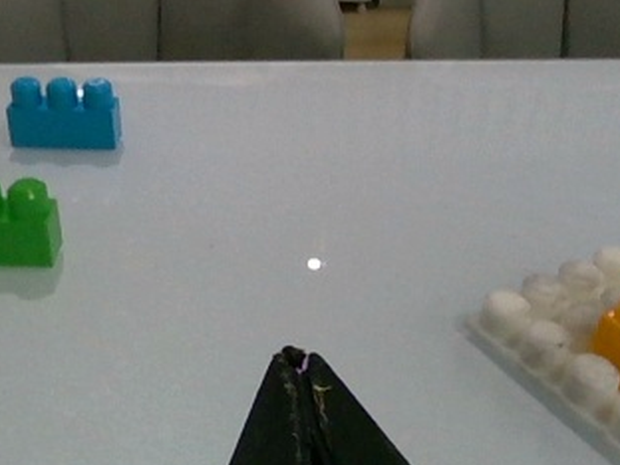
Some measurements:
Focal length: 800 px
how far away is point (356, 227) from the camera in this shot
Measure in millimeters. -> 603 mm
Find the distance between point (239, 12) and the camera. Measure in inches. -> 38.0 in
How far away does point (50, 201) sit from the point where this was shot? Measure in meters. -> 0.522 m
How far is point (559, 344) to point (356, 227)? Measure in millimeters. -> 183 mm
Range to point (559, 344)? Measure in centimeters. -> 46.7 cm
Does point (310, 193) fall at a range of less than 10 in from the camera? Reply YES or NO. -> NO
